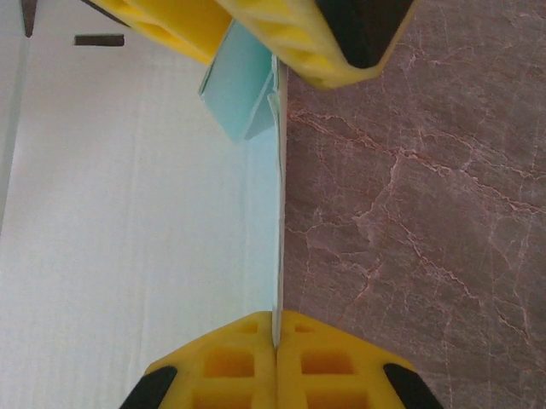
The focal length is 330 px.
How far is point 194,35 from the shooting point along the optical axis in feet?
0.318

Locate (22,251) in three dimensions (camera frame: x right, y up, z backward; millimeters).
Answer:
(-96, -19, -125)

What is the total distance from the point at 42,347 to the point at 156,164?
79 millimetres

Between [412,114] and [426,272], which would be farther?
[412,114]

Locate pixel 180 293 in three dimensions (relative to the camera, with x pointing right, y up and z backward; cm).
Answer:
(-3.7, -3.5, -12.8)

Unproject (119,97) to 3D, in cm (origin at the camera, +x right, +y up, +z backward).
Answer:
(-6.9, 4.6, -14.6)

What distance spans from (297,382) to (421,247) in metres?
0.108

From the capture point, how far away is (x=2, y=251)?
12.5 cm

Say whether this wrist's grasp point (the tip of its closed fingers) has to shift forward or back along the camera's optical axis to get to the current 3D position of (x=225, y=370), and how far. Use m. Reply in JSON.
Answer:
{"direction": "back", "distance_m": 0.020}

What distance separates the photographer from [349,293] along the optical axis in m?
0.139

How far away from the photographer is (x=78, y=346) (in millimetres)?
120

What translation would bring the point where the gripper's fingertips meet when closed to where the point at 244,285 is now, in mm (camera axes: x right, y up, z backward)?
(-13, 2, -38)

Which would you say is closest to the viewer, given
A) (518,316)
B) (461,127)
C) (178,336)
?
(178,336)

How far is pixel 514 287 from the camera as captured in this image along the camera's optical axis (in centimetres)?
14.8

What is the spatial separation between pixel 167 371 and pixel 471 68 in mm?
203

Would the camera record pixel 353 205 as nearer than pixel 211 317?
No

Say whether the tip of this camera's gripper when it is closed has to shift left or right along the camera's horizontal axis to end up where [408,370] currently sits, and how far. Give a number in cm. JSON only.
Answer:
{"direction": "right", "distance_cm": 2.5}

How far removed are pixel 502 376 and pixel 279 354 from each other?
122 mm

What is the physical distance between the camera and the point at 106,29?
0.155 m

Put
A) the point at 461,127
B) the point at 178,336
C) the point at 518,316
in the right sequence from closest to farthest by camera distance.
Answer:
the point at 178,336 → the point at 518,316 → the point at 461,127

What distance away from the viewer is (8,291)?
4.79 inches

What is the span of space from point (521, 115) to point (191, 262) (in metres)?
0.184

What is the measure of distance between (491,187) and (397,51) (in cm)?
8.5

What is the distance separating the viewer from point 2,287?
0.400 feet

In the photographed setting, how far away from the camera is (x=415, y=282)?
14.3 cm

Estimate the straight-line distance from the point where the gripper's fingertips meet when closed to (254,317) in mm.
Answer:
11

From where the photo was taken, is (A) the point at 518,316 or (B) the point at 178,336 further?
(A) the point at 518,316
